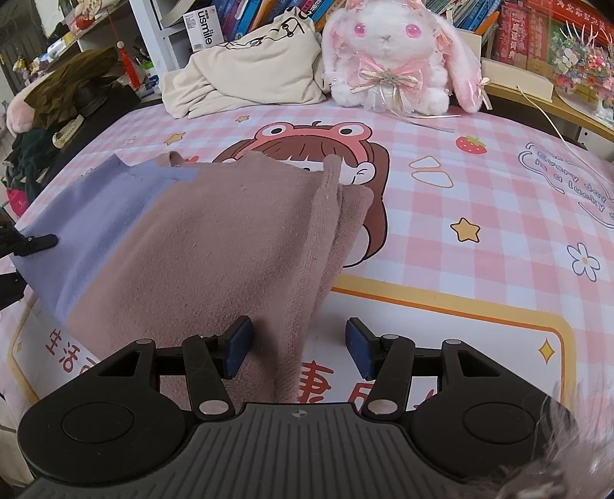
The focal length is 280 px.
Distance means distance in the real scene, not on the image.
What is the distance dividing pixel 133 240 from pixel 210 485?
19.9 cm

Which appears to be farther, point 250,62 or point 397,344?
point 250,62

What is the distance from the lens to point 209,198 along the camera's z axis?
206 millimetres

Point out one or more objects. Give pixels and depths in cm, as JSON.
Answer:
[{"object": "bed", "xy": [480, 184], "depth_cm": 22.0}]

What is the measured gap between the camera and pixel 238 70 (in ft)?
1.277

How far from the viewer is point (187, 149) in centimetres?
34.6

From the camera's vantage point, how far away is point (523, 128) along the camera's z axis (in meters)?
0.272

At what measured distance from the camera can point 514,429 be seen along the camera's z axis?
39 millimetres

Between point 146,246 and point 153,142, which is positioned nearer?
point 146,246

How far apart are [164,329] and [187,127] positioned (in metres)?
0.366

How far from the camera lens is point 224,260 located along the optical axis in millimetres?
166

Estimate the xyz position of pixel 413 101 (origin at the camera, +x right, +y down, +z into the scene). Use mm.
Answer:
(141, -187, 289)

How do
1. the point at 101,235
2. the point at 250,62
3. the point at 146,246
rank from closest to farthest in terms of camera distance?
1. the point at 146,246
2. the point at 101,235
3. the point at 250,62

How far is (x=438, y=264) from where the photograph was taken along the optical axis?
0.591 ft

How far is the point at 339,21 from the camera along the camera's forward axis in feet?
0.855

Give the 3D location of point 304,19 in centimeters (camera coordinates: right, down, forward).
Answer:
(1.3, -39.3, 35.7)

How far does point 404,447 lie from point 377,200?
8.10 inches

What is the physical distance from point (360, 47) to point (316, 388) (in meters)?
0.345
